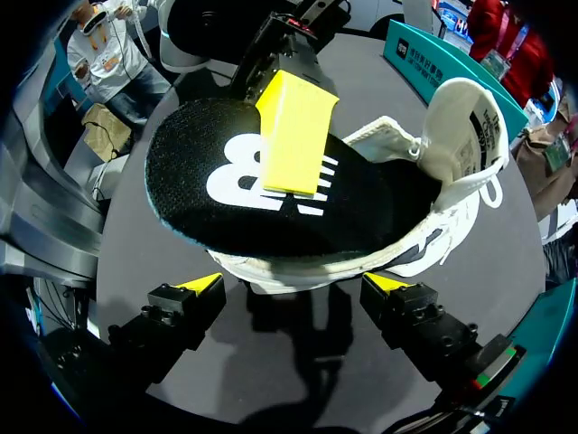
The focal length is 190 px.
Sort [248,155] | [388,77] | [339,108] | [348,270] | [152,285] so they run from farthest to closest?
[388,77]
[339,108]
[152,285]
[348,270]
[248,155]

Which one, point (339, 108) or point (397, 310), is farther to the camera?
point (339, 108)

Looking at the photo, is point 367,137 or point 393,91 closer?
point 367,137

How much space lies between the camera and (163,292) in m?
0.06

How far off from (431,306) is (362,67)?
50.0cm

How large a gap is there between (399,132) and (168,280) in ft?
0.83

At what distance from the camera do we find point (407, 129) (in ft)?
0.84

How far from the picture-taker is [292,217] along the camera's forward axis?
0.06 metres

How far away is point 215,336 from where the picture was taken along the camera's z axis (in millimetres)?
150

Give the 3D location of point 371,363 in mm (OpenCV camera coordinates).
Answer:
(78, 156, 132)

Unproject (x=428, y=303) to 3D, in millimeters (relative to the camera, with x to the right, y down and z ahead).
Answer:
(63, 44, 64)

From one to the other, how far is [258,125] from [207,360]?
8.50 inches

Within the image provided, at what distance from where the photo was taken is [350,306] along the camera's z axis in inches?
6.34

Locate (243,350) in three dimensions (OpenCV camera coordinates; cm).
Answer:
(-4.9, 13.8, 14.5)

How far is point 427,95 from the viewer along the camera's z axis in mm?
281

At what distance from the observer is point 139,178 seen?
0.769ft

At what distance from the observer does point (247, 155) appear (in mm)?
60

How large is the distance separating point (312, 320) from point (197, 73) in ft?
1.93

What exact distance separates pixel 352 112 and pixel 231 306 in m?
0.31

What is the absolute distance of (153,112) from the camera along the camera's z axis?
0.31 meters

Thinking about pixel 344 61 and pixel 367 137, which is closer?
pixel 367 137

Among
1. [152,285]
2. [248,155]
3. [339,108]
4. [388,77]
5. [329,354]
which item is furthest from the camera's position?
[388,77]
